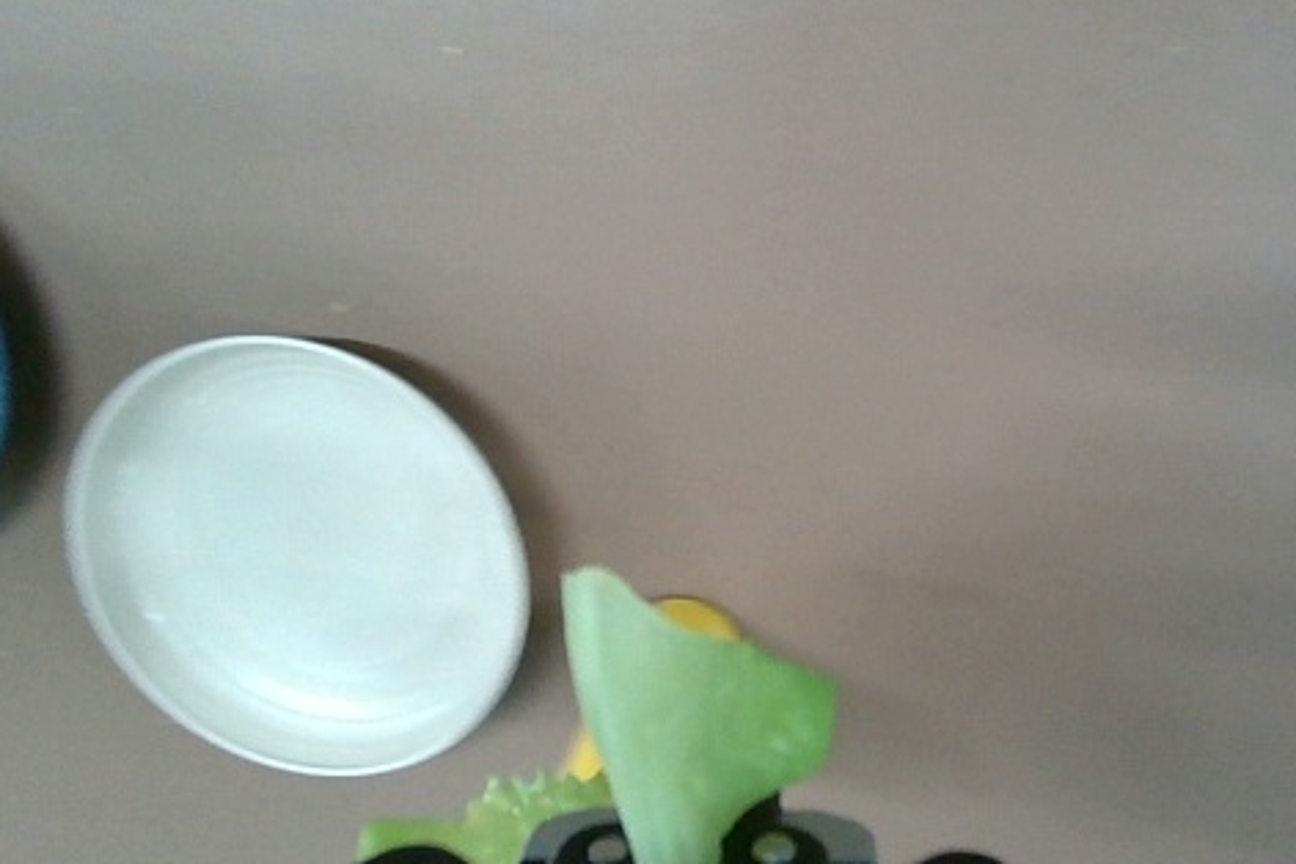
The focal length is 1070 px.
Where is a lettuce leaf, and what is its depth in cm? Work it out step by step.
Pixel: (705, 725)
Opposite edges: (619, 811), (823, 755)
Size in pixels = sqrt((823 - 619)^2 + (811 - 755)^2) = 212 px
Physical size ≈ 2.7 cm
Depth = focal length * physical size / size in pixels = 1070 * 2.7 / 212 = 13.6 cm
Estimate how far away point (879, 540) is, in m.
0.43
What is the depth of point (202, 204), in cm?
43.0
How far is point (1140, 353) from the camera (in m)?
0.40
